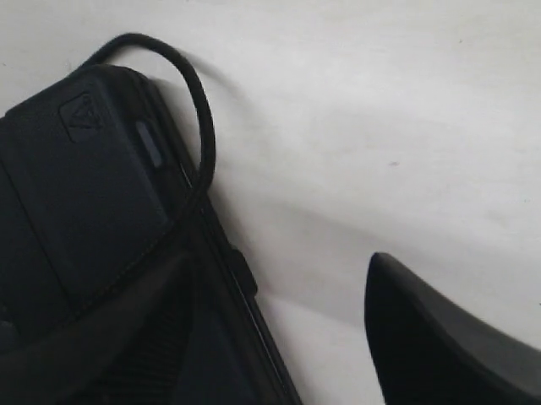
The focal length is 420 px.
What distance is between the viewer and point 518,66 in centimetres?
22.0

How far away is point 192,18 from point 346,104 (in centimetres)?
10.5

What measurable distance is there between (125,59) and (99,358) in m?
0.23

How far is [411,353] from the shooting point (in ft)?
0.28

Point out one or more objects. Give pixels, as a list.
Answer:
- black cord [205, 126]

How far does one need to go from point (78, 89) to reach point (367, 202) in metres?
0.17

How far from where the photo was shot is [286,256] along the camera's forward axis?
25.7 cm

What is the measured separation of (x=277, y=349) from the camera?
9.99 inches

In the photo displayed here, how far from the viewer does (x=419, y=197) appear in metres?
0.24

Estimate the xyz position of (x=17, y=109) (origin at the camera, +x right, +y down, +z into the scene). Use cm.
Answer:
(-12.8, -3.9, 21.4)

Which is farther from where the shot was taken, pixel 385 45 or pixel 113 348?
pixel 385 45

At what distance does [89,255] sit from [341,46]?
176mm

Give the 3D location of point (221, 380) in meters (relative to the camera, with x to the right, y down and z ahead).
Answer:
(-0.024, 0.098, 0.211)

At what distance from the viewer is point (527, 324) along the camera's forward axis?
0.775 ft

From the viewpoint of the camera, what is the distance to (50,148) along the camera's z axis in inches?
8.33

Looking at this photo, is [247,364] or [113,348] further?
[247,364]

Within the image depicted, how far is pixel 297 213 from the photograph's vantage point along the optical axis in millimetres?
252
